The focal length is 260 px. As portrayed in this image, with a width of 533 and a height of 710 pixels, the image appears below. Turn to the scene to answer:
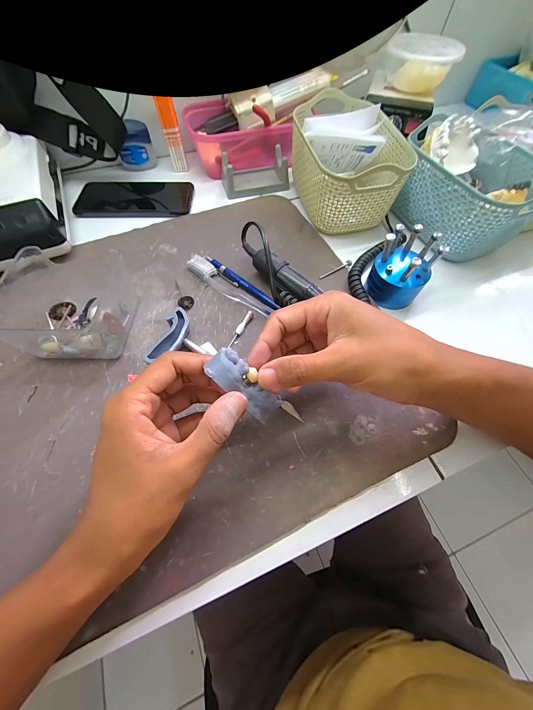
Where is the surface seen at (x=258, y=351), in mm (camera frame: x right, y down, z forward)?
(-6, -2, 186)

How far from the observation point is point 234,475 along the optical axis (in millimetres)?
214

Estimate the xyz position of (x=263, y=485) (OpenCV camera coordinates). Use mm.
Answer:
(-3, 105, 211)

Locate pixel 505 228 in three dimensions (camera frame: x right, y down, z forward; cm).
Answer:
(25.9, -13.7, 28.3)

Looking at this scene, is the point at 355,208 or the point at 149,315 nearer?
the point at 149,315

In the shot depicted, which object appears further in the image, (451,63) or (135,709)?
(135,709)

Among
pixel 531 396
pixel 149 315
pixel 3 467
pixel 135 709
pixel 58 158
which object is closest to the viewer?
pixel 531 396

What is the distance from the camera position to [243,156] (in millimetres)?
404

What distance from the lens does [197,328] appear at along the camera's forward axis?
279mm

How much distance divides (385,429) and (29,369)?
1.123ft

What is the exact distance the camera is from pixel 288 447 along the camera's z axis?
0.739ft

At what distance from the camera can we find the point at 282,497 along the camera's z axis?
20.8 centimetres

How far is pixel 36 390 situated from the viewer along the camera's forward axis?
0.244 metres

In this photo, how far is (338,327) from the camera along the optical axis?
17.8cm

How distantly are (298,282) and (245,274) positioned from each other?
0.074m

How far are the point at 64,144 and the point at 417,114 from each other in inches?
19.09

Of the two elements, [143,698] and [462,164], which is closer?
[462,164]

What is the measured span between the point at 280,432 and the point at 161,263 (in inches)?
9.78

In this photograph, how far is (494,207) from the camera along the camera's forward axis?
10.26 inches

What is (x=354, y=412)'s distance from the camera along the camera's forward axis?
0.242 m

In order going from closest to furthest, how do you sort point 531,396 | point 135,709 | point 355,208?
point 531,396
point 355,208
point 135,709

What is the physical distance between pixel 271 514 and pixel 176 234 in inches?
13.51

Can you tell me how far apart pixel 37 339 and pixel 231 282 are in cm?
19.9
